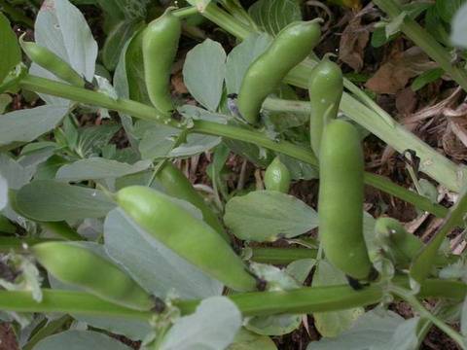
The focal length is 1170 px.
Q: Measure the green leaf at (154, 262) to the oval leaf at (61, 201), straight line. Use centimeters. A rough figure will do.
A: 12 centimetres
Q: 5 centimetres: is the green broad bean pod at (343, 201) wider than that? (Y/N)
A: N
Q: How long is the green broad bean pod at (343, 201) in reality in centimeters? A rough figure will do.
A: 8 centimetres
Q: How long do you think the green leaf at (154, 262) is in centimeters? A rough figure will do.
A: 8 centimetres
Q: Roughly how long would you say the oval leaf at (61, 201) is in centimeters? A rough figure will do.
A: 6 centimetres
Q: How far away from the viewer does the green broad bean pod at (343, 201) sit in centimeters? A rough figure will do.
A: 58 centimetres
